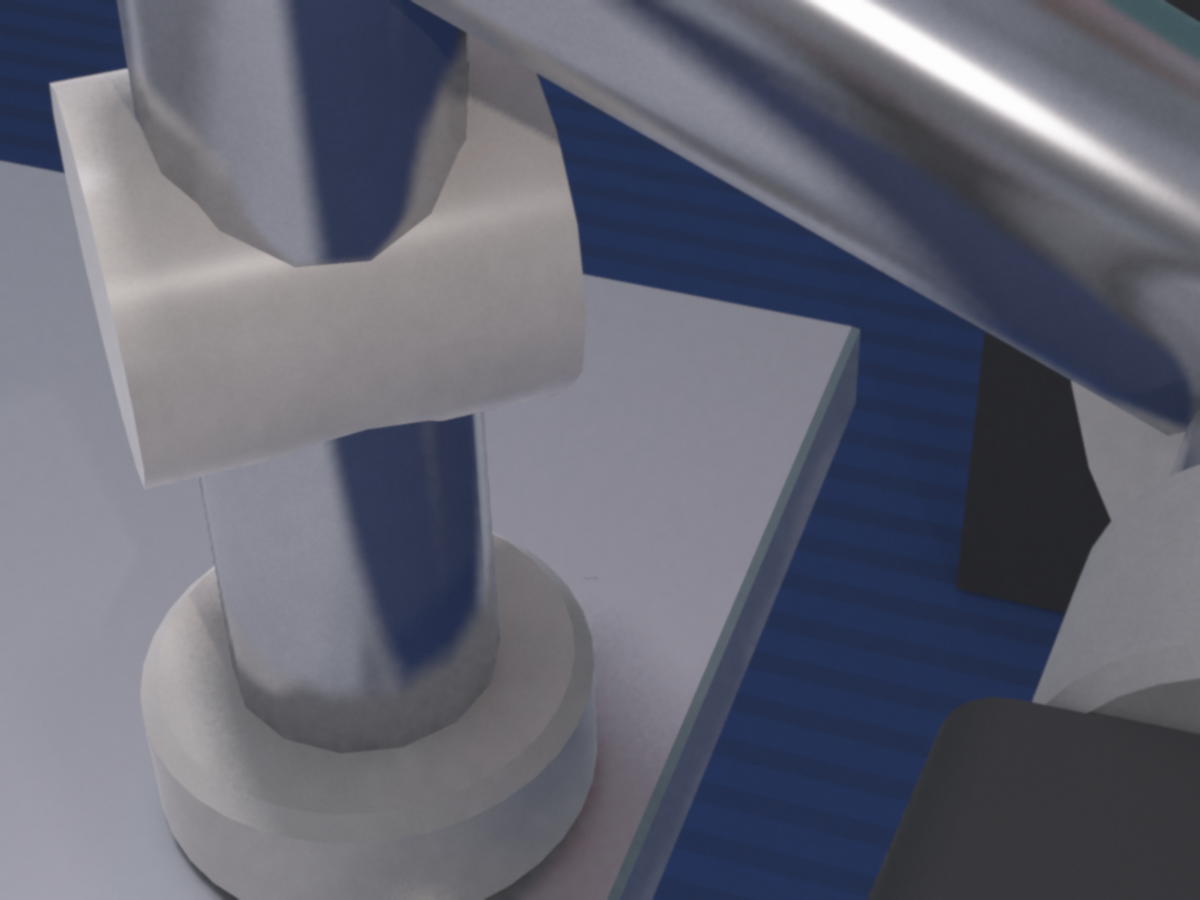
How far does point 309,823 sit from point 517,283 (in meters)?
0.127

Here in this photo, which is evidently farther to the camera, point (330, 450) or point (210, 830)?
point (210, 830)

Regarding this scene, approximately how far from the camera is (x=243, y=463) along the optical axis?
418 millimetres

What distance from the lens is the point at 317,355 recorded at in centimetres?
39.3

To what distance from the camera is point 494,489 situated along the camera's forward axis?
1.913 ft

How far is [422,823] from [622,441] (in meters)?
0.159

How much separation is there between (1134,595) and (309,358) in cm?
15.9

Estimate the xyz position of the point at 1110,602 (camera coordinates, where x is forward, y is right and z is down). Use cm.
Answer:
(29.1, 6.3, 1.9)

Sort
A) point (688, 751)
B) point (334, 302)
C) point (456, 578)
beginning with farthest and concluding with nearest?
point (688, 751) > point (456, 578) > point (334, 302)

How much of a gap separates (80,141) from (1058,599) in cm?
123.5

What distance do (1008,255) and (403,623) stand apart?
16.3cm

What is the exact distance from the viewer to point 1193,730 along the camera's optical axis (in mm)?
275

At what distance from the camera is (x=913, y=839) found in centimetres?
26.6

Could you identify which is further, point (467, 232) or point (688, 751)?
point (688, 751)

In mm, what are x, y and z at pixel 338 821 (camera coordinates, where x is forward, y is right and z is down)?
(461, -51, 73)

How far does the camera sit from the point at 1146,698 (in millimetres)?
275

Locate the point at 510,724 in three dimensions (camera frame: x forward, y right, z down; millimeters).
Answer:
(478, -18, 56)

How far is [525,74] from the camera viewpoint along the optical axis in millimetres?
401

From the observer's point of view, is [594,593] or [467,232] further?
[594,593]

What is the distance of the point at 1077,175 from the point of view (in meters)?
0.328

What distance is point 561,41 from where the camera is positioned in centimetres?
33.0

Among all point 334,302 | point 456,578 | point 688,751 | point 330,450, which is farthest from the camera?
point 688,751

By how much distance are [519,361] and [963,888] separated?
17.4 centimetres
